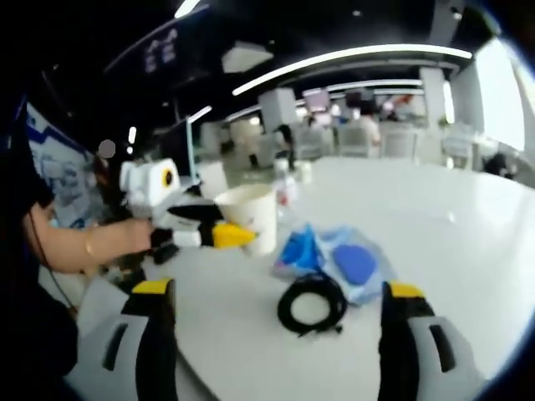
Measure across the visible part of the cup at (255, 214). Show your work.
True span ≈ 9.9 cm
Opposite edges: (238, 186), (275, 247)
Apparent span = √((275 - 238)² + (247 - 186)²) = 71 px
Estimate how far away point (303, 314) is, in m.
0.242
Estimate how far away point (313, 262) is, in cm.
31.9
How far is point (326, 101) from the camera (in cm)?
296.3
